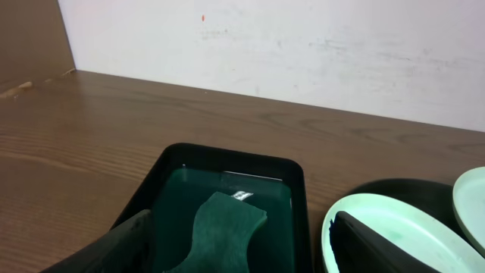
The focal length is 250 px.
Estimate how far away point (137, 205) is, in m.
0.26
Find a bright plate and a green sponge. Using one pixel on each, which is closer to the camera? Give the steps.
Bright plate: pixel (414, 231), depth ≈ 28.6 cm
Green sponge: pixel (228, 221), depth ≈ 25.7 cm
Comparison: 25.7 < 28.6
Closer to the camera: green sponge
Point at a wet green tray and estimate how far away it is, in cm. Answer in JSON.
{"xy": [195, 171], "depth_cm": 35.6}
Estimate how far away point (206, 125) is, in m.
0.48
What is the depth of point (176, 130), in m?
0.45
